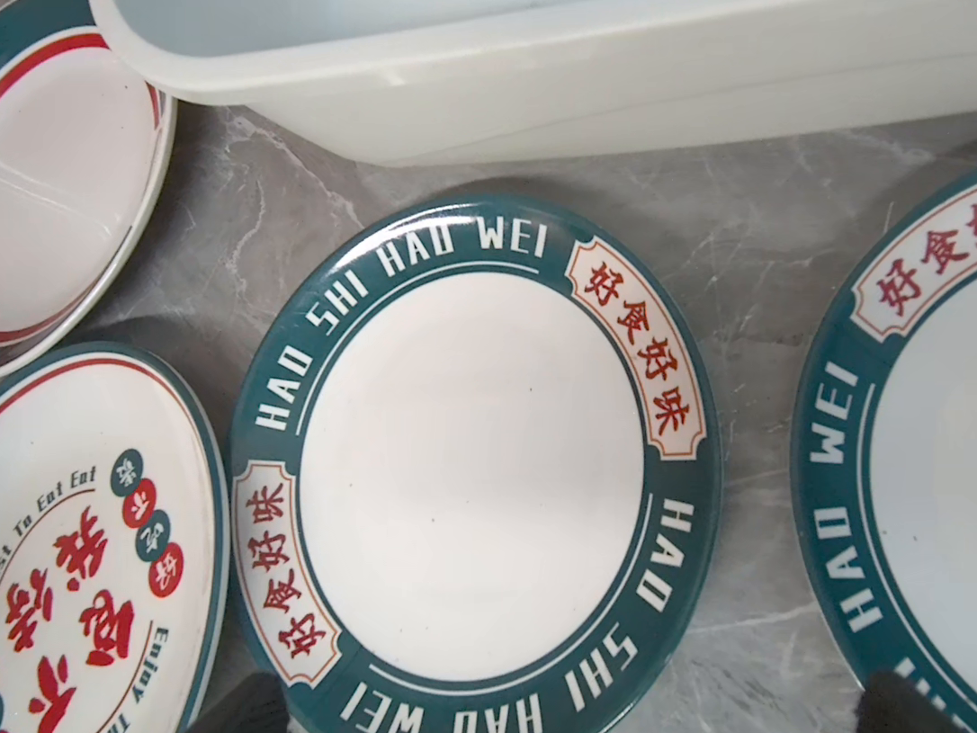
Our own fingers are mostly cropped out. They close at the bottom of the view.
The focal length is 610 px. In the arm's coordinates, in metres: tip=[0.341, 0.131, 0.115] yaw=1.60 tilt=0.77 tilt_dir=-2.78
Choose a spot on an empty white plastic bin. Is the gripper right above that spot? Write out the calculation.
Empty white plastic bin: at (568, 87)
Going straight down, the gripper lands at: (653, 618)
Offset right in the image: about -0.010 m
Offset up in the image: about 0.132 m
Image right, in the arm's axes = (cos(yaw), sin(yaw)) = (cos(1.60), sin(1.60)) = (-0.029, 1.000)
Image up, in the arm's axes = (-sin(yaw), cos(yaw)) = (-1.000, -0.029)
Move = offset right * image right + offset up * image up = -0.010 * (-0.029, 1.000) + 0.132 * (-1.000, -0.029) = (-0.132, -0.014) m
Goal = tip + move = (0.341, 0.131) + (-0.132, -0.014) = (0.209, 0.117) m
Distance to move = sqrt((-0.132)^2 + (-0.014)^2) = 0.133 m
Lined up (within 0.02 m)? 0.133 >= 0.02, so no
